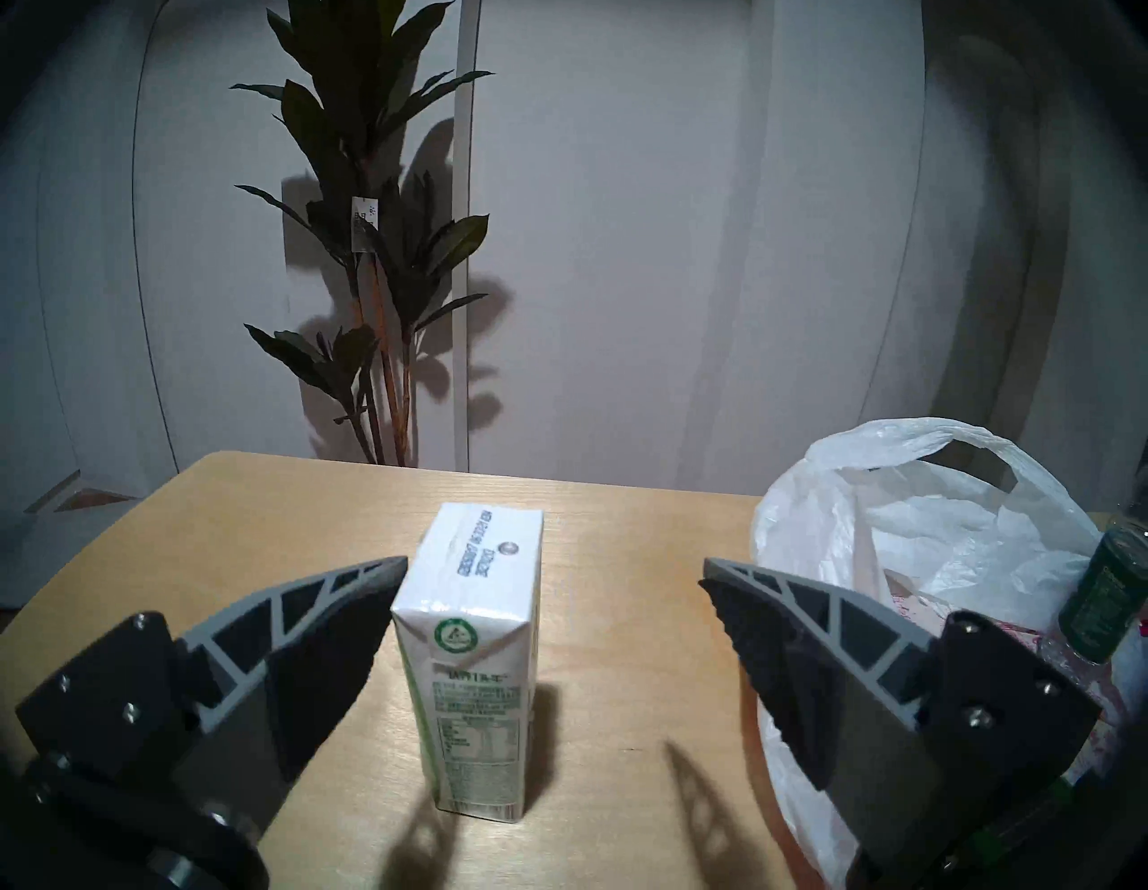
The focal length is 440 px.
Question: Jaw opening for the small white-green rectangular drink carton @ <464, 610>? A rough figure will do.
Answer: I'd estimate 35 millimeters.

